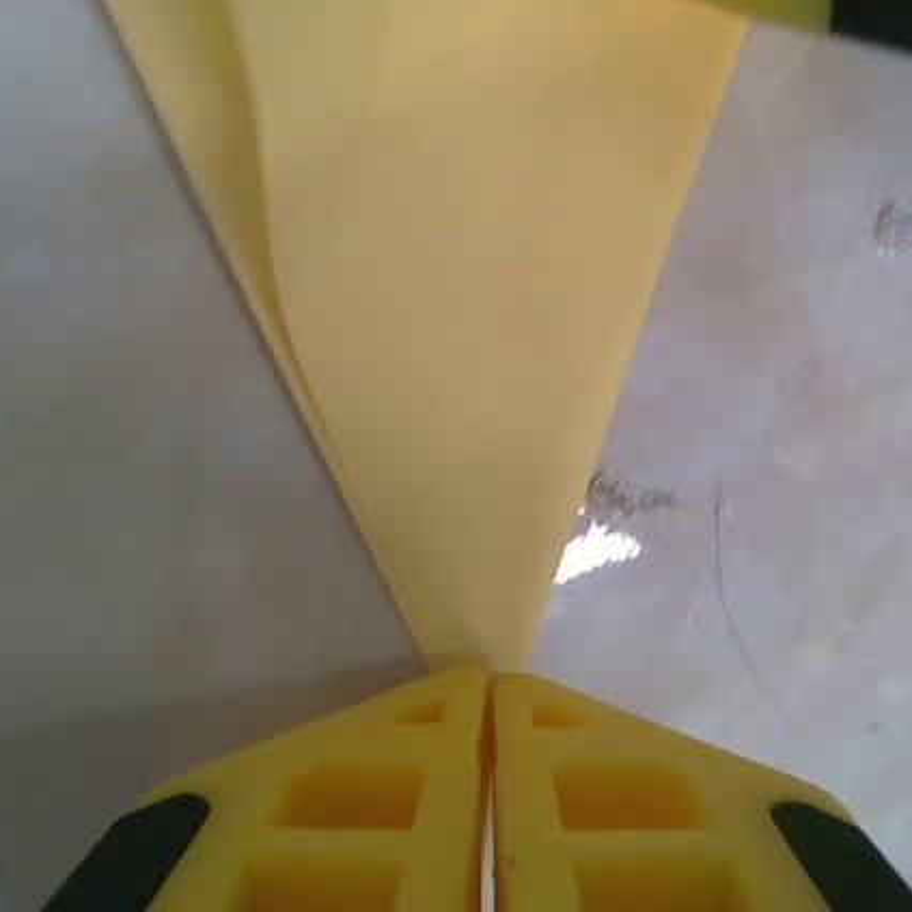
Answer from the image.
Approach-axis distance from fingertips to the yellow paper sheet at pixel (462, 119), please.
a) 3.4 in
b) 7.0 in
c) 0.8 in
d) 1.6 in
c)

